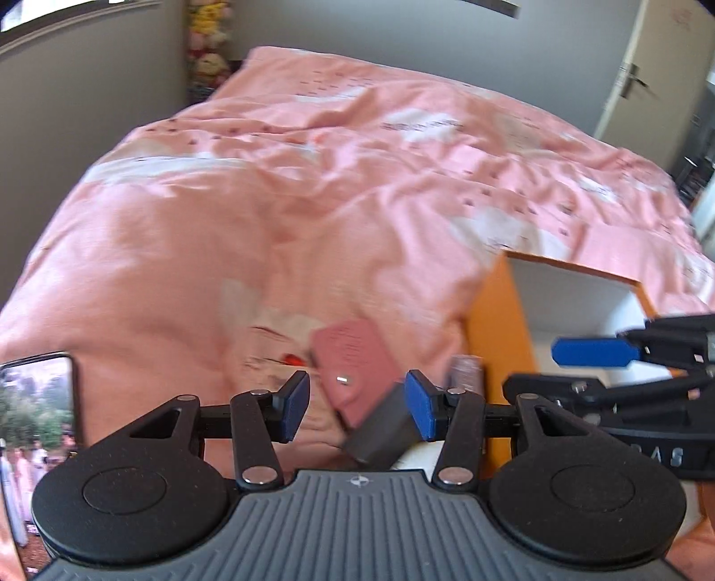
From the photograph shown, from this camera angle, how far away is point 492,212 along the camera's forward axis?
0.450 meters

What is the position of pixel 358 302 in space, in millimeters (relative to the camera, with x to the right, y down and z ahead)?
(1, 12, 323)

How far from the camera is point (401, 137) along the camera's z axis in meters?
0.596

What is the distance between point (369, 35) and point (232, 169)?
1.345 metres

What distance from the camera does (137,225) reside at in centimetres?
20.5

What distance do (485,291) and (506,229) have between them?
0.186 metres

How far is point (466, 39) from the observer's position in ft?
3.645

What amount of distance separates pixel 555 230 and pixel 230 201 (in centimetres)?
48.6

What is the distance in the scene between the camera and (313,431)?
0.816ft

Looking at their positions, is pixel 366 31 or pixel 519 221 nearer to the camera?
pixel 519 221

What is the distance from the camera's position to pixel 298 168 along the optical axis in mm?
436

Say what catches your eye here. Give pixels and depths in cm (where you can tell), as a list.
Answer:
- door [647,67]
- pink card wallet [352,362]: 28.7 cm
- grey box [380,433]: 21.3 cm
- orange box [505,335]: 25.6 cm

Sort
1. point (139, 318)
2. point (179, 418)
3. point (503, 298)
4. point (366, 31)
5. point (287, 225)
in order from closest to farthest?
point (179, 418) < point (139, 318) < point (503, 298) < point (287, 225) < point (366, 31)

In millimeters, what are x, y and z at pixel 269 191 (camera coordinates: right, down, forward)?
(-102, -114, 359)

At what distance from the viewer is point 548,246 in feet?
1.480

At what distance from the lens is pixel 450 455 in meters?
0.064

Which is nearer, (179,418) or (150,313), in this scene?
(179,418)

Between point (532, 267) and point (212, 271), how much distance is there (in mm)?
292
